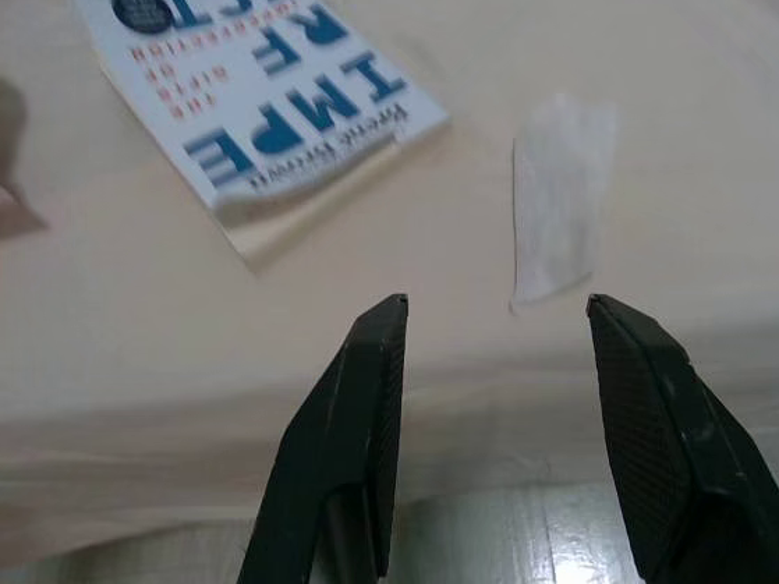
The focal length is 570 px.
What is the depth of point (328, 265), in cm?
30.1
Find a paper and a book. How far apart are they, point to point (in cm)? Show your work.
Paper: pixel (560, 194), depth: about 30.4 cm
Book: pixel (258, 98), depth: about 32.9 cm
Difference across the image: about 18.1 cm
Depth difference = 32.9 - 30.4 = 2.5 cm
Distance = sqrt(difference across the image^2 + depth difference^2) = sqrt(18.1^2 + 2.5^2) = 18.3 cm
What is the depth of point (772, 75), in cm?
32.8
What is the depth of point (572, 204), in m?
0.30
